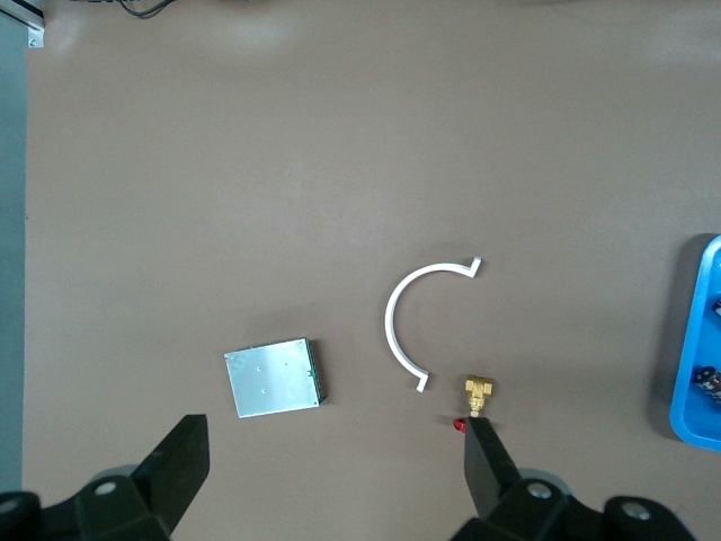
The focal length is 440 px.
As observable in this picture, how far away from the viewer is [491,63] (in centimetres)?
58.4

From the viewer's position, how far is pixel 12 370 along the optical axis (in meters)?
0.781

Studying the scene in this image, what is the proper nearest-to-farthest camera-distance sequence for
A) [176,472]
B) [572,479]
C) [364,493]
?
[176,472] < [572,479] < [364,493]

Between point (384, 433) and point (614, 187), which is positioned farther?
point (384, 433)

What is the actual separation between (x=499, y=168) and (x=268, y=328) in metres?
0.407

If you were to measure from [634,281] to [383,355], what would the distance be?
1.136ft

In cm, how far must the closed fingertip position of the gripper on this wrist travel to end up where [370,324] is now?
47.1

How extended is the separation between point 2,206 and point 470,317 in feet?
2.705

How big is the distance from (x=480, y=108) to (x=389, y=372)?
38.8 cm

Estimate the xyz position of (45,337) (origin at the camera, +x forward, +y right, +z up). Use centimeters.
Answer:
(76.0, -56.0, -10.9)

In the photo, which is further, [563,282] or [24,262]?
[24,262]

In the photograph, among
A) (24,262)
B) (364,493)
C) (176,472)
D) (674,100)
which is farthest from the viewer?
(24,262)

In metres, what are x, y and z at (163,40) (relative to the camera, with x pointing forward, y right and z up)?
(0.687, -0.318, 0.374)

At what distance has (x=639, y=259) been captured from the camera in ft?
1.823

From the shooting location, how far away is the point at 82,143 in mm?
727

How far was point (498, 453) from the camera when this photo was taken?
12.4 cm

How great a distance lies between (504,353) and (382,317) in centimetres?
17.5

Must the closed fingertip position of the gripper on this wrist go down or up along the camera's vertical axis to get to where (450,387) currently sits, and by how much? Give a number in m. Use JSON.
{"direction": "down", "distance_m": 0.095}

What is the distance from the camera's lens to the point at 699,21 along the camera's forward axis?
0.531m

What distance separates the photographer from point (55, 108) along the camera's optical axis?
0.736m

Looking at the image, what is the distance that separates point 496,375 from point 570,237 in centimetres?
21.1

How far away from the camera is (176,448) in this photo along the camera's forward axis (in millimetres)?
126

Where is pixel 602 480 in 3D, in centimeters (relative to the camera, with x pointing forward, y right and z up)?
(57.6, 31.7, -27.3)

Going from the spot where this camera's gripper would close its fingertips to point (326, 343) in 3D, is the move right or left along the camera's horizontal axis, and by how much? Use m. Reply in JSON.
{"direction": "left", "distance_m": 0.046}

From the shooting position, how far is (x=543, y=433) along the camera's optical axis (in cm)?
59.0

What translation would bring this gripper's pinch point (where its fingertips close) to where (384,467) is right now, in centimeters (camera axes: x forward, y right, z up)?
(47.5, 4.1, -22.0)

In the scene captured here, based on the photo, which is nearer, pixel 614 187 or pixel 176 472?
pixel 176 472
